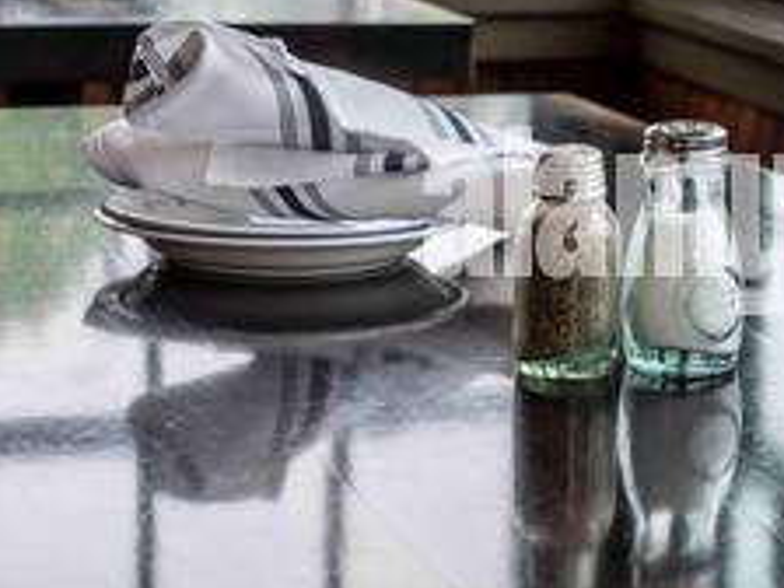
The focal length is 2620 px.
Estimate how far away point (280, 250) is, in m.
1.798
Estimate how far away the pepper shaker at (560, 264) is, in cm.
153.1
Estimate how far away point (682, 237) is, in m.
1.527
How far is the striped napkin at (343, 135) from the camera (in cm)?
176.4
